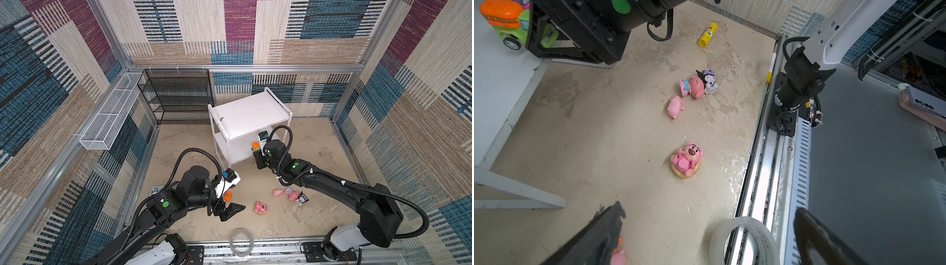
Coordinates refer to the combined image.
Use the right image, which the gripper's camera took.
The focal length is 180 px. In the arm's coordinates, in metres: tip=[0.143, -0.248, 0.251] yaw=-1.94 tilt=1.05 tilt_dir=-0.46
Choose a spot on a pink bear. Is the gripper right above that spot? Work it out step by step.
Pink bear: at (687, 159)
Going straight down, the gripper lands at: (682, 233)
Error right in the image ≈ -0.002 m
Error up in the image ≈ 0.108 m
Image right, in the arm's axes = (cos(yaw), sin(yaw)) = (cos(-1.94), sin(-1.94)) = (-0.361, -0.933)
Image up, in the arm's axes = (-sin(yaw), cos(yaw)) = (0.933, -0.361)
Move = error right · image right + error up · image up = -0.002 · (-0.361, -0.933) + 0.108 · (0.933, -0.361) = (0.101, -0.037) m
Target = tip + move = (0.143, -0.248) + (0.101, -0.037) = (0.244, -0.285) m
Length of the move = √(0.101² + (-0.037)²) = 0.108 m
Lined up (within 0.02 m)? 0.108 ≥ 0.02, so no
